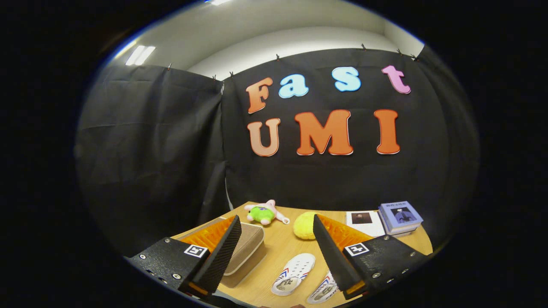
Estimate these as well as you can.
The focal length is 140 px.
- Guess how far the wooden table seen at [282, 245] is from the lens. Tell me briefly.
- I'd estimate 49 cm.
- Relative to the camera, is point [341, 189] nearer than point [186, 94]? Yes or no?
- Yes.
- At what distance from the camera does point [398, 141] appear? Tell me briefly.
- I'd say 62 cm.
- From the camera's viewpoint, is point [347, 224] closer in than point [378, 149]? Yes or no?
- Yes.
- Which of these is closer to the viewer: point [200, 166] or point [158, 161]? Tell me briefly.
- Point [158, 161] is nearer.
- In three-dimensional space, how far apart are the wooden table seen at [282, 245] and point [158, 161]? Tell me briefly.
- approx 100 cm
